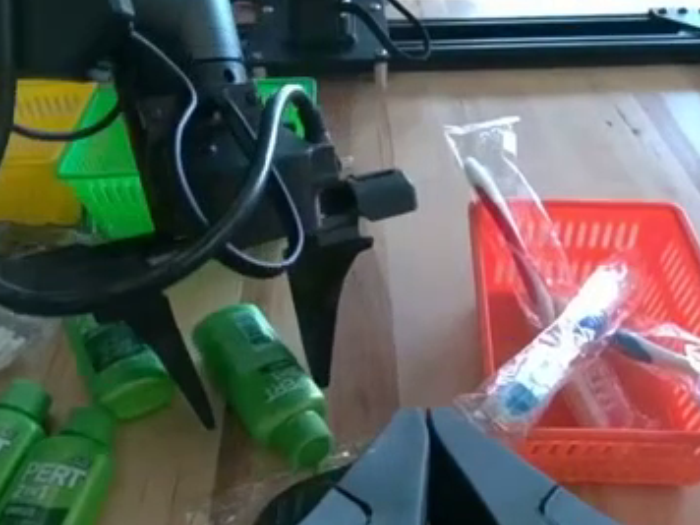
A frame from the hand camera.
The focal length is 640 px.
Q: what is distance of the bottle at pixel [256, 376] to the camera
Use inches. Number only.
A: 11.2
Q: Grasp planning: width of the bottle at pixel [256, 376] (inches)? Number only.
A: 1.4
